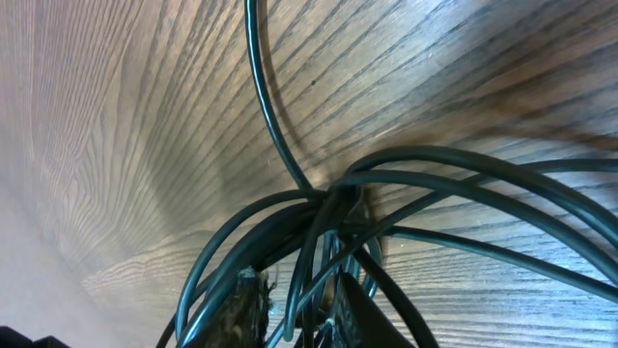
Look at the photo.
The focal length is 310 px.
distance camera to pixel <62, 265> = 0.719 m
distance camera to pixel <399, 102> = 0.111 m
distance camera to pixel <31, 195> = 0.607 m
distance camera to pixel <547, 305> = 0.112 m
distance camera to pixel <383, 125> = 0.118 m
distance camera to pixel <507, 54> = 0.088 m
